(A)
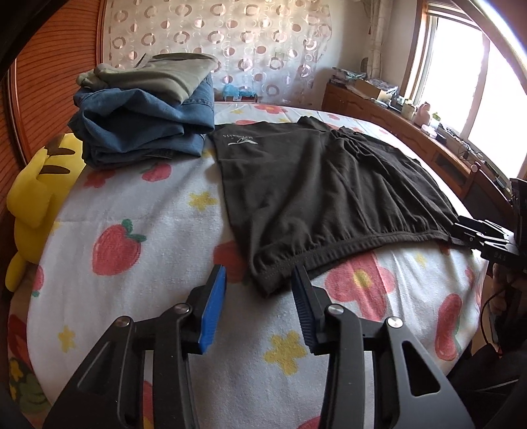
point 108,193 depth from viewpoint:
158 mm
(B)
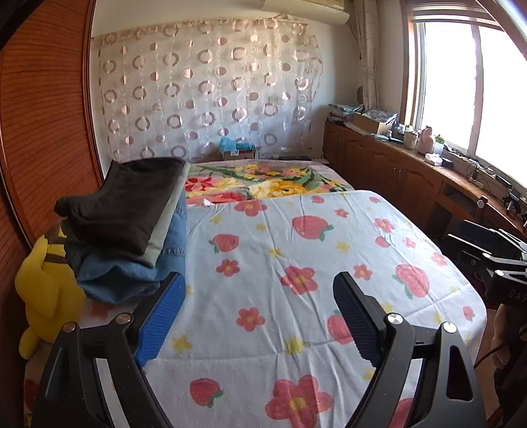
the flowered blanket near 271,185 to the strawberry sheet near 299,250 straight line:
863 mm
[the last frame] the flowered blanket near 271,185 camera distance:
1177 mm
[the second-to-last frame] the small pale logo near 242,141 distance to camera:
236 mm
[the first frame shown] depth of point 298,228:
149 mm
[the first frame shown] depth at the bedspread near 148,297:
107 mm
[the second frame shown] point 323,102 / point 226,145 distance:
1097 mm
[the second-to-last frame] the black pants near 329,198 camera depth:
183 mm
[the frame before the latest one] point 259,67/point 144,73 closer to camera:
point 144,73
